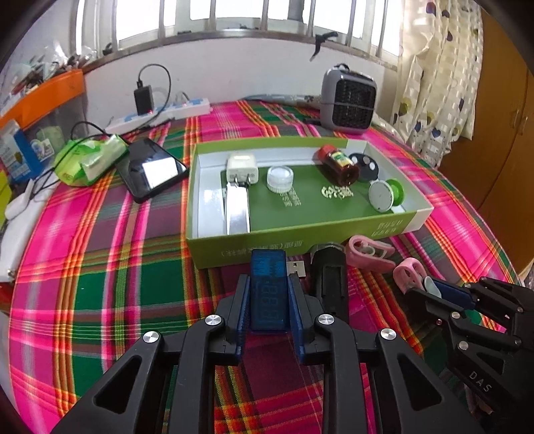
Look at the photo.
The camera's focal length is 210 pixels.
Q1. If a push sent the black phone sliding toward the white charger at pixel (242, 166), which direction would it head from the camera's viewpoint, left or right?
Options: left | right
A1. right

Q2. For a person standing opposite the camera and facing it, which side of the white charger is the black phone on from their point of view, right or left?
Options: left | right
A2. right

